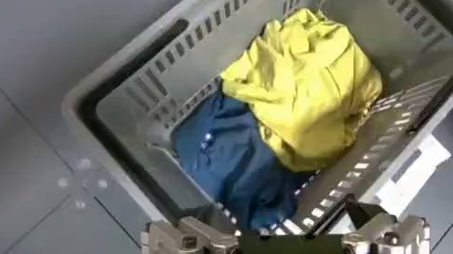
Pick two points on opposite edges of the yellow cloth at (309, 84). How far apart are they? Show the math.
Physical span ≈ 21.6 cm
Edges: (259, 125), (358, 45)
Span in the image = sqrt((358 - 259)^2 + (125 - 45)^2) = 127 px
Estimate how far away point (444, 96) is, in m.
0.354
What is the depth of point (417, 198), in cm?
54.0
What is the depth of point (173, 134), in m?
0.499
